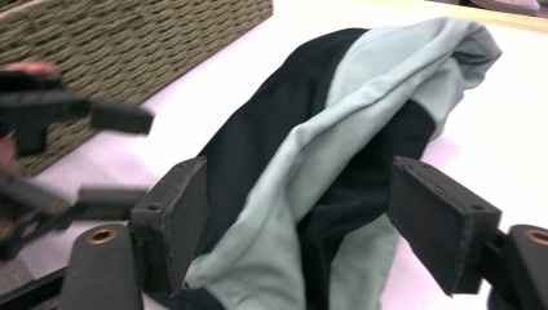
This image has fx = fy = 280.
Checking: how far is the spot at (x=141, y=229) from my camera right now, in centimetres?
approx. 6.8 centimetres
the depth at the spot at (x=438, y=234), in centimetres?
approx. 7.6 centimetres
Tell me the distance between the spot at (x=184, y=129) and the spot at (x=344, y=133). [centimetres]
approx. 18.3 centimetres
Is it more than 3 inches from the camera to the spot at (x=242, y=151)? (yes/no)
yes
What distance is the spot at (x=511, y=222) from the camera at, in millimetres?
approx. 188 millimetres
